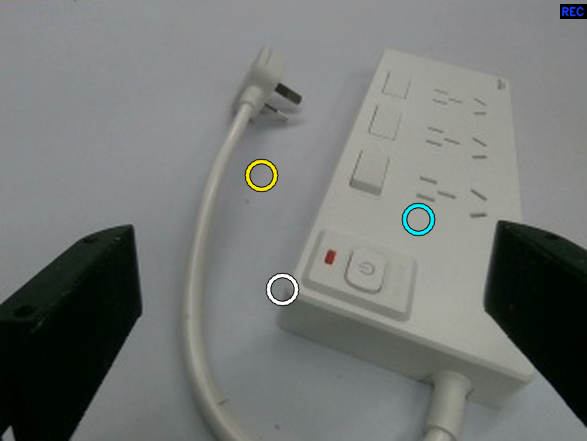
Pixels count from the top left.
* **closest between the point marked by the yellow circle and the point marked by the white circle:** the point marked by the white circle
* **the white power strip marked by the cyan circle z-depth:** 18 cm
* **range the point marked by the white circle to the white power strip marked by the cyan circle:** 6 cm
